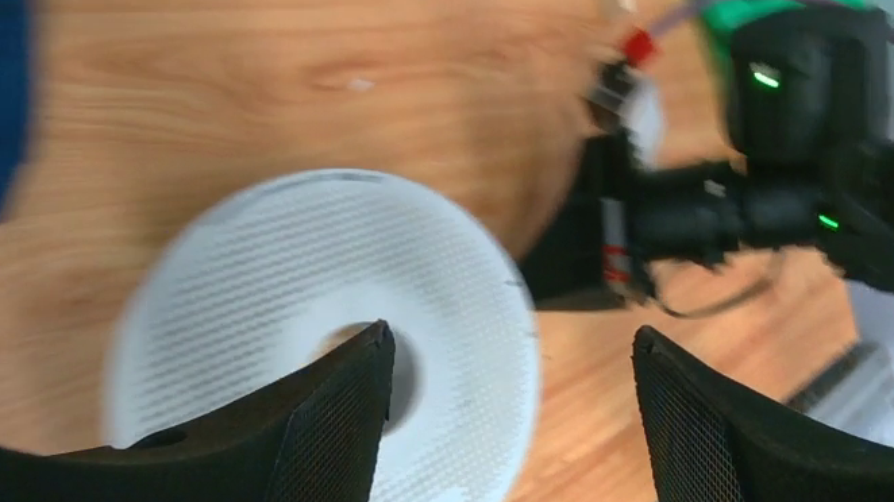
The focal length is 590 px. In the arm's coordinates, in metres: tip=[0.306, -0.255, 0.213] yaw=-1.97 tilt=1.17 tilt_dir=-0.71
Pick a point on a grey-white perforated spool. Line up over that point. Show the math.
Grey-white perforated spool: pixel (334, 248)
Spot straight below the gripper: (297, 351)
Offset right in the picture ≈ -0.006 m (measured in the arm's xy plane; from this camera angle, the point appears right of the landing spot)
Offset up in the picture ≈ 0.044 m
Picture right, in the arm's axes = (cos(yaw), sin(yaw)) = (cos(-1.97), sin(-1.97)) = (-0.389, -0.921)
Picture up, in the arm's axes = (-sin(yaw), cos(yaw)) = (0.921, -0.389)
Move = offset right × picture right + offset up × picture up = -0.006 × (-0.389, -0.921) + 0.044 × (0.921, -0.389) = (0.043, -0.012) m
New position = tip + move = (0.306, -0.255) + (0.043, -0.012) = (0.349, -0.267) m
Length of the move = √(0.043² + (-0.012)²) = 0.045 m
Already lined up (within 0.02 m)? 0.045 ≥ 0.02, so no
